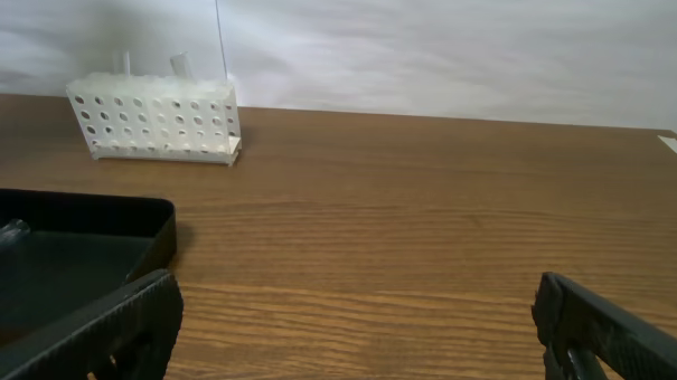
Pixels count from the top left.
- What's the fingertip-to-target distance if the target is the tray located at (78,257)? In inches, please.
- About 13.1 in
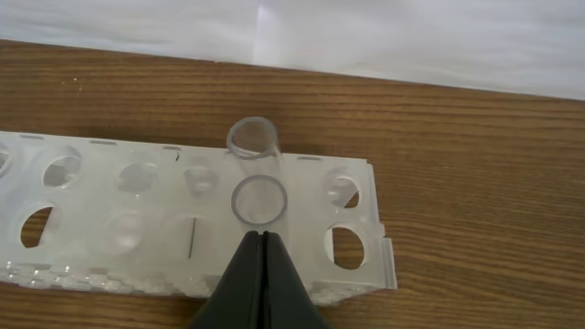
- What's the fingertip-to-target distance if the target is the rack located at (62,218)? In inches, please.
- About 3.3 in
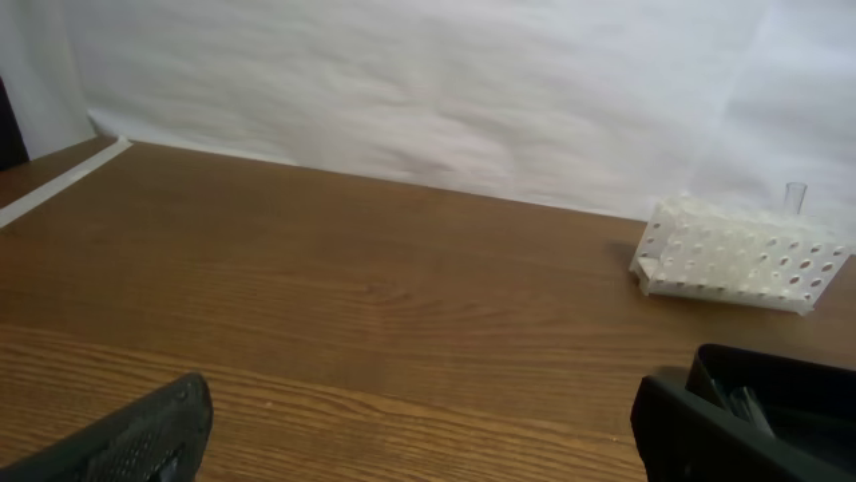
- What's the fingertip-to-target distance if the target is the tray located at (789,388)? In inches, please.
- About 14.6 in
